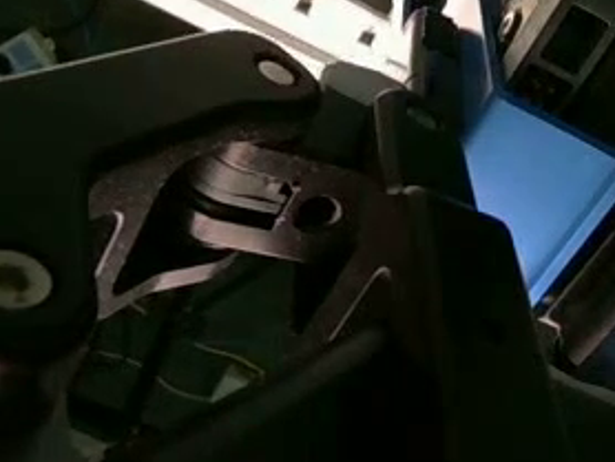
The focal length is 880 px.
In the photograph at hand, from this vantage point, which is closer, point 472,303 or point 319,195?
point 472,303

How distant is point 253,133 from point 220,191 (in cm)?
1.0

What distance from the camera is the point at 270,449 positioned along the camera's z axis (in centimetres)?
7.3

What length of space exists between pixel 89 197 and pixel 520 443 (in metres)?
0.044

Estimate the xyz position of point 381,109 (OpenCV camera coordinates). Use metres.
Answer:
(0.010, -0.016, 0.115)

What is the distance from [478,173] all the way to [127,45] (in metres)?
1.391

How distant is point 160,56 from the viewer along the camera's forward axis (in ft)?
0.337

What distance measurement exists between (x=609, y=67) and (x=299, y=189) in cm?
5.0

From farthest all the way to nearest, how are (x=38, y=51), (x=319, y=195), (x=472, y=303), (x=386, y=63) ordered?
(x=38, y=51), (x=386, y=63), (x=319, y=195), (x=472, y=303)

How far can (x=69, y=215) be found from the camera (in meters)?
0.080

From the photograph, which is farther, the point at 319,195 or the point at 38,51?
the point at 38,51

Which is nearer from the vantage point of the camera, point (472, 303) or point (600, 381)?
point (472, 303)

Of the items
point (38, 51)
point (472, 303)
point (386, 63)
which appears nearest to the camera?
point (472, 303)

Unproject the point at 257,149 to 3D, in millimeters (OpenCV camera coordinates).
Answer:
(-6, -10, 105)

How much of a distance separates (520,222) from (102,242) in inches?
2.47

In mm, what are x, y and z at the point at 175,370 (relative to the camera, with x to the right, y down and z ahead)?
(-249, 268, 1783)

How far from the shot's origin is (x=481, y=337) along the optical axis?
3.20 inches

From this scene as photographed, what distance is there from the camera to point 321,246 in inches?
4.50

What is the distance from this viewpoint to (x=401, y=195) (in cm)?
9.7

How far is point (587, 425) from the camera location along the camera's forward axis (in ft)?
0.283

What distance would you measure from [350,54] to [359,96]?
39.5 centimetres

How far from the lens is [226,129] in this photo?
3.93 inches

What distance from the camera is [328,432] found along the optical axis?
0.076 m
